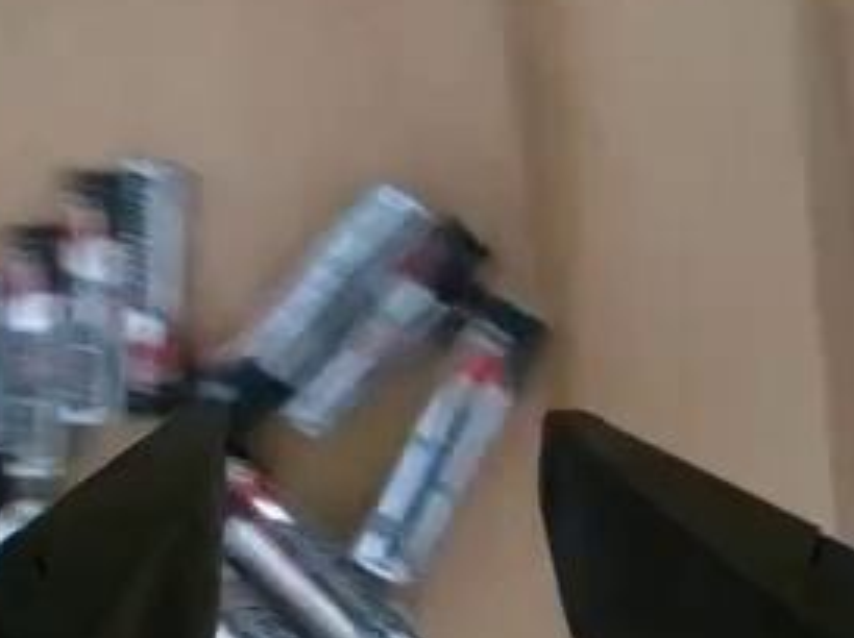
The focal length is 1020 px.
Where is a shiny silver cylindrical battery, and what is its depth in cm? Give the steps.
Position in the image: (279, 548)
Edge pixels: (283, 605), (337, 548)
Size in the image = √((337 - 283)² + (605 - 548)²) = 79 px
Actual size ≈ 1.2 cm
Distance from the camera = focal length × actual size / size in the image = 1020 × 1.2 / 79 = 15.5 cm
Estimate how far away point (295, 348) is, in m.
0.164
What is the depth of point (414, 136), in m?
0.171
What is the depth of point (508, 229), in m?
0.170
